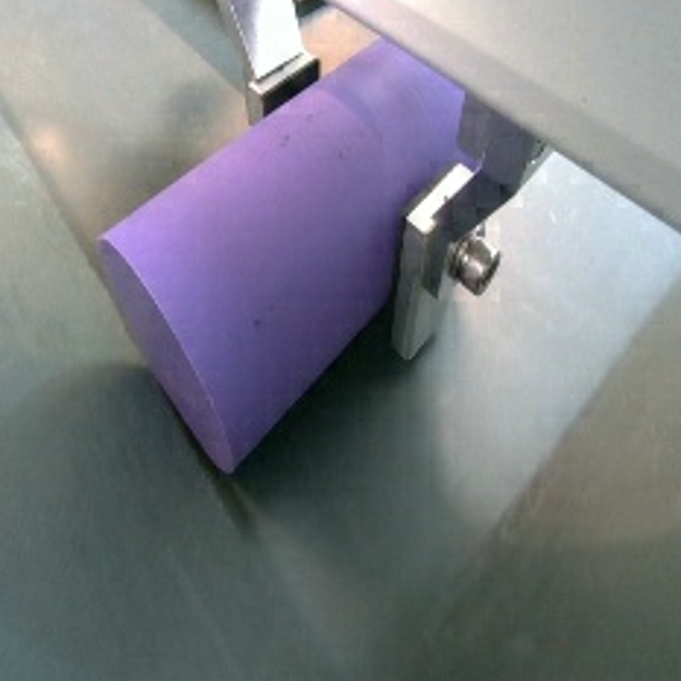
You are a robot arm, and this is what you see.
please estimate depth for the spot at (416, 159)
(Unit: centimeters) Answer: 12 centimeters.
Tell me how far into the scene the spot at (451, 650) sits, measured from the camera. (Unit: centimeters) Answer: 9 centimeters.
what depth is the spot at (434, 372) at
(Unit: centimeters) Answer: 14 centimeters.
